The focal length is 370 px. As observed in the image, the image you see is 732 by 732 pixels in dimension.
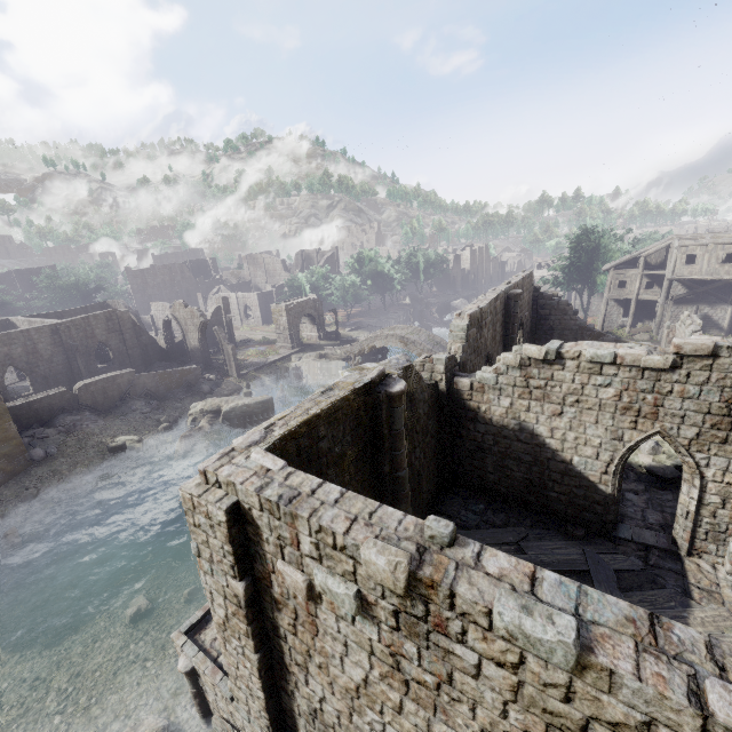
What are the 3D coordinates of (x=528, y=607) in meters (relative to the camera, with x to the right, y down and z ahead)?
(1.52, 2.26, 3.42)

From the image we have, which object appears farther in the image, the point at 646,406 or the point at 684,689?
the point at 646,406

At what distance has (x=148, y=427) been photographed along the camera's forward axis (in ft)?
98.6

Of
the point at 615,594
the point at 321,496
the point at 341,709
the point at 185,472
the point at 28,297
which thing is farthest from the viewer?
the point at 28,297

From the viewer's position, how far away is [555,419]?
12.3 m

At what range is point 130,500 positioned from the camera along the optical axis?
76.7 ft

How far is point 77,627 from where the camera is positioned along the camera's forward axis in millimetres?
15234

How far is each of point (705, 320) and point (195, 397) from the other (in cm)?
4920

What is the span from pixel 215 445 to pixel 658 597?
2782 cm

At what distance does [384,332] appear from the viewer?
48.0 m

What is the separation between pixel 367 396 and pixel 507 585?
5887 mm

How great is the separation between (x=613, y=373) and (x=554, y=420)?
93.6 inches

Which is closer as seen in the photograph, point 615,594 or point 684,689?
point 684,689

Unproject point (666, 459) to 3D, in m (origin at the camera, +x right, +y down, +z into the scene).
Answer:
(12.75, 3.96, 15.54)

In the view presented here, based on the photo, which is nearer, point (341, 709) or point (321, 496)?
point (321, 496)

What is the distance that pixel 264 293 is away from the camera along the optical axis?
66312 millimetres

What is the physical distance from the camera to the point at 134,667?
13.3m

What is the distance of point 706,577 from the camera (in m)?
10.7

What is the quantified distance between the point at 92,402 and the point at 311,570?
3287 cm

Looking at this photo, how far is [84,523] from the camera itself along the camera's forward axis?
21.2 m

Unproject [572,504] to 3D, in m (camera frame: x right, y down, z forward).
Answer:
(7.24, 4.88, 12.84)

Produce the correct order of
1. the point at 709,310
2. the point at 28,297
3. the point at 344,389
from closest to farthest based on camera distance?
the point at 344,389 → the point at 709,310 → the point at 28,297

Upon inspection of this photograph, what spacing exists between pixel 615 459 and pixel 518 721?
32.8 ft
